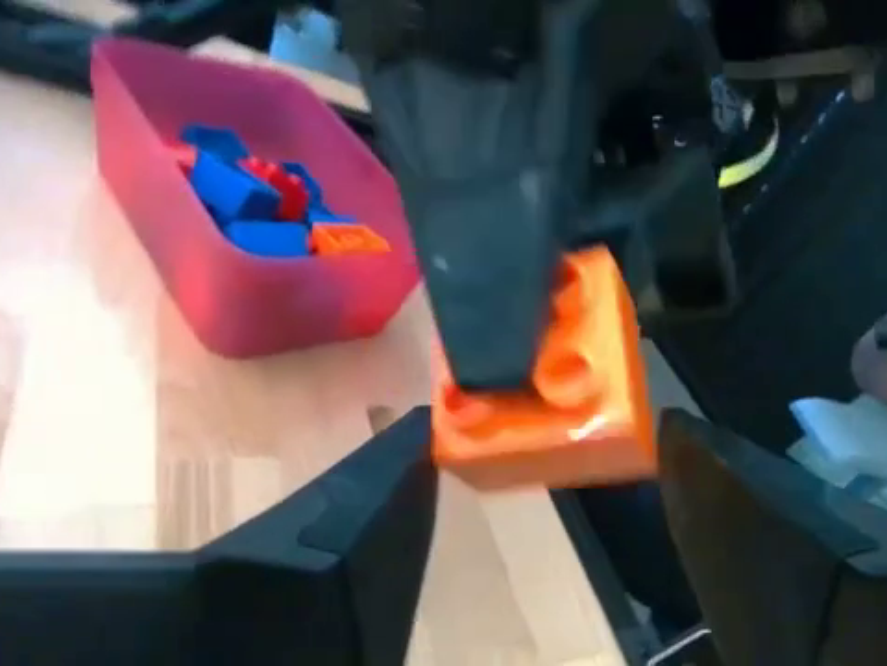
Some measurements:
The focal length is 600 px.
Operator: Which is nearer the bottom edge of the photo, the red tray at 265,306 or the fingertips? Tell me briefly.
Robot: The fingertips are nearer the bottom of the photo than the red tray at 265,306.
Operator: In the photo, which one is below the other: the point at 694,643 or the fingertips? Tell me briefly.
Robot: In the photo, the point at 694,643 is below the fingertips.
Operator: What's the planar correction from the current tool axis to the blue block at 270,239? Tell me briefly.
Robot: Roughly 10.9 cm to the left and 0.7 cm up.
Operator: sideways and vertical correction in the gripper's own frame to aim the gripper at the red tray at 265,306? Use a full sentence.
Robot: Move the gripper 11.6 cm to the left and 2.4 cm down.
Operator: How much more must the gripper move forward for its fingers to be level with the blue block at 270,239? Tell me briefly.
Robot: Looks like 16.4 cm.
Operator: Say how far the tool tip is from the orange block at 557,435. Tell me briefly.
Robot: I estimate 2.4 cm.
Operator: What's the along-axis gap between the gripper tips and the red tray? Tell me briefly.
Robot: Estimated 16.6 cm.
